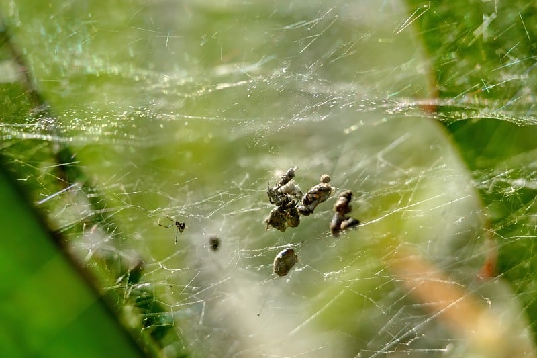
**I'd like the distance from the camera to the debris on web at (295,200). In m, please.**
0.133m

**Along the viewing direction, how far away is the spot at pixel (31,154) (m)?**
0.130m

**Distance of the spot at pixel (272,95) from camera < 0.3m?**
Yes

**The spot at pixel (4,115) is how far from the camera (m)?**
0.134m

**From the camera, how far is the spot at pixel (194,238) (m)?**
0.135m

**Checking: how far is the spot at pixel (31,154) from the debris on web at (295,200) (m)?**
0.051m

